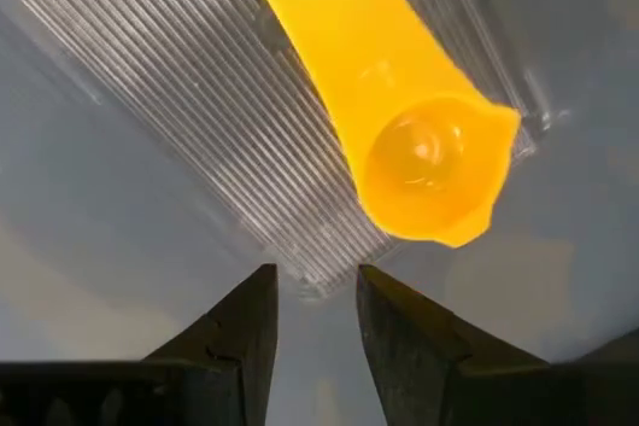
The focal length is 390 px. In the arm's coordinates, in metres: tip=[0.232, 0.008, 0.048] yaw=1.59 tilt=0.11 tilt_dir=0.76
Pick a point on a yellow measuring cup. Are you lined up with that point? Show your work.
Yellow measuring cup: at (426, 135)
Going straight down, the gripper lands at: (294, 187)
Error right in the picture ≈ 0.044 m
Error up in the picture ≈ 0.029 m
Picture right, in the arm's axes = (cos(yaw), sin(yaw)) = (cos(1.59), sin(1.59)) = (-0.019, 1.000)
Picture up, in the arm's axes = (-sin(yaw), cos(yaw)) = (-1.000, -0.019)
Move = error right * picture right + error up * picture up = 0.044 * (-0.019, 1.000) + 0.029 * (-1.000, -0.019) = (-0.030, 0.043) m
Target = tip + move = (0.232, 0.008) + (-0.030, 0.043) = (0.202, 0.051) m
Distance to move = sqrt((-0.030)^2 + 0.043^2) = 0.052 m
Lined up (within 0.02 m)? 0.052 >= 0.02, so no
